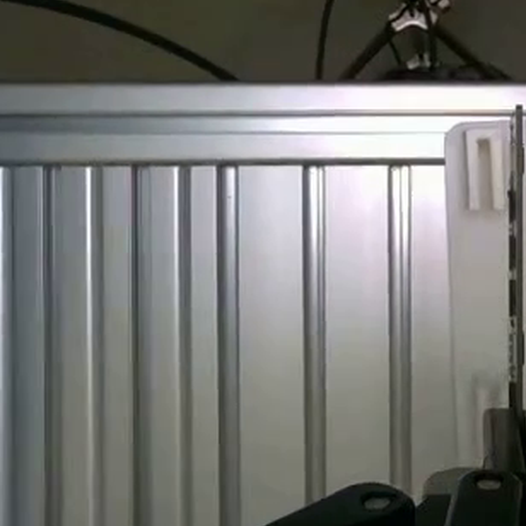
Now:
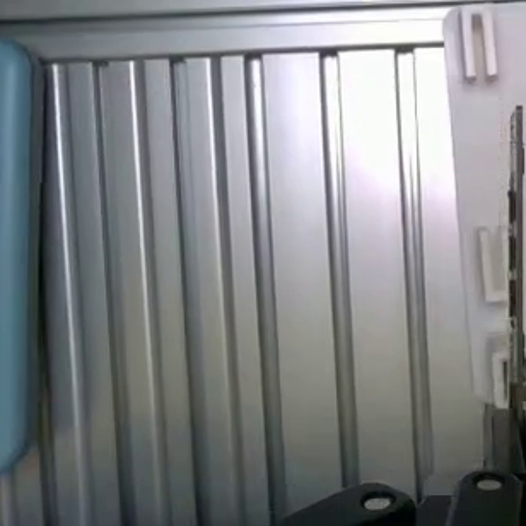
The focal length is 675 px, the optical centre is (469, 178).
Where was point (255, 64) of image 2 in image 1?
[230, 173]
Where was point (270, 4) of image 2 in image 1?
[250, 108]
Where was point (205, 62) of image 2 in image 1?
[173, 170]
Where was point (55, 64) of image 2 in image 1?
[0, 166]
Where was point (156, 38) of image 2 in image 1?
[118, 142]
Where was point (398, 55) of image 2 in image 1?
[393, 169]
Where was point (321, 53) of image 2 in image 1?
[305, 165]
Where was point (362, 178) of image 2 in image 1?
[346, 305]
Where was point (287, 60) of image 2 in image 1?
[266, 171]
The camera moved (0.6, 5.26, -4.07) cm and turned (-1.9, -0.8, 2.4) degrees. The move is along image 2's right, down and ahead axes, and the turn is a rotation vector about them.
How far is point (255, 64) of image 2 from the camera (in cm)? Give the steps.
Same point in image 1: (230, 173)
Lens distortion: small
With the camera's turn undone = (230, 173) rotated by (1.9, 0.8, -2.4) degrees = (240, 160)
Parallax in y = 160 - 64 = 96 px
Pixels from centre = 160 - 178 = -18 px
Depth = (focal length · move down - pixels from centre · move ahead) / parallax = (675 · 5.26 - (-18) · (-4.07)) / 96 = (3550.5 - 73.26) / 96 = 3477.24 / 96 = 36.2 cm
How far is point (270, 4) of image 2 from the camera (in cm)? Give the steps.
Same point in image 1: (250, 108)
Lens distortion: small
With the camera's turn undone = (250, 108) rotated by (1.9, 0.8, -2.4) degrees = (256, 95)
Parallax in y = 95 - 4 = 91 px
Pixels from centre = 95 - 178 = -83 px
Depth = (focal length · move down - pixels from centre · move ahead) / parallax = (675 · 5.26 - (-83) · (-4.07)) / 91 = (3550.5 - 337.81) / 91 = 3212.69 / 91 = 35.3 cm
